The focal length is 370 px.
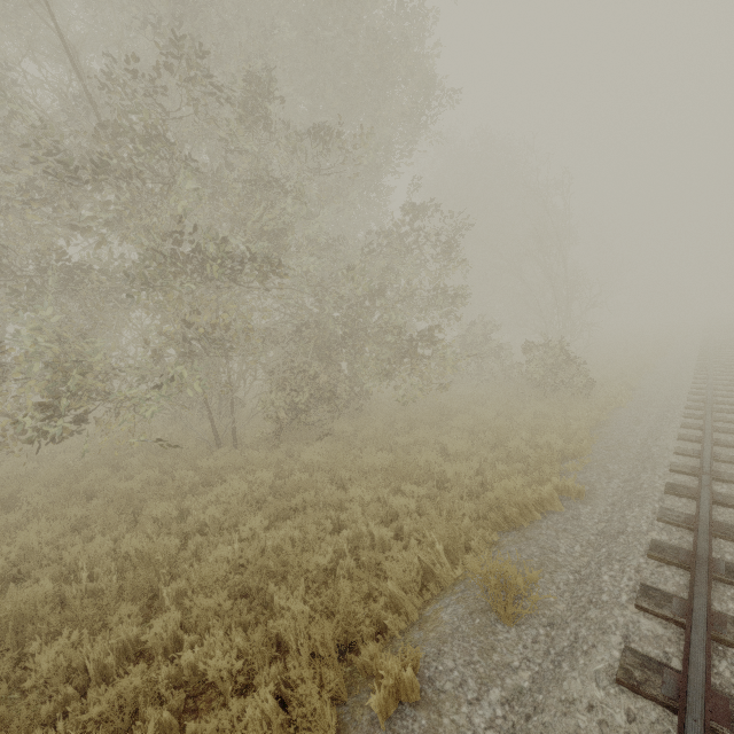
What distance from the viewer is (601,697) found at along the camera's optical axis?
9.53 ft

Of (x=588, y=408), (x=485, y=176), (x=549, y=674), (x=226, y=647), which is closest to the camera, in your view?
(x=549, y=674)

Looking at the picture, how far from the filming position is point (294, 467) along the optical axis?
337 inches

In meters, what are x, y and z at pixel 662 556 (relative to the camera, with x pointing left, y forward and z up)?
(-3.51, 4.36, -2.26)

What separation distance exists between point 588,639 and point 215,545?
5.43 metres

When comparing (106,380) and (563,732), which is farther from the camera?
(106,380)

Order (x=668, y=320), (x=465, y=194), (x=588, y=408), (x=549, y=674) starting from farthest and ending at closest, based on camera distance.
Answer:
(x=668, y=320)
(x=465, y=194)
(x=588, y=408)
(x=549, y=674)

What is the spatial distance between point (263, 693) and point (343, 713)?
768mm

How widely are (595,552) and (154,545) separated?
241 inches

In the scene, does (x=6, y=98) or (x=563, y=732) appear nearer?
(x=563, y=732)

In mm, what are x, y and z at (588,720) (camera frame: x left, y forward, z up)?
(-1666, 2756, -2657)

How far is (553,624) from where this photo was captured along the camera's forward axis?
377 cm

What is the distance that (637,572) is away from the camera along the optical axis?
420 cm

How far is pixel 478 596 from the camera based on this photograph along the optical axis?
3.83 meters

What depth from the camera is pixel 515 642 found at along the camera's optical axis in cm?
359

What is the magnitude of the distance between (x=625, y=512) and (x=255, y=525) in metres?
5.79

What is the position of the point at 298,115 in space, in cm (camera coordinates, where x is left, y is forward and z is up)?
(233, 1252, 858)

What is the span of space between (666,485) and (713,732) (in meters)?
4.20

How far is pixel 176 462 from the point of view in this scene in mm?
9375

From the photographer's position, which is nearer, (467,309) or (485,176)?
(467,309)

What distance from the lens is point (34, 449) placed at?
1088cm

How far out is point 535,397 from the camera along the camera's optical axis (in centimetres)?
1360

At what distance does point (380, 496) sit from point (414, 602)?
2421 mm
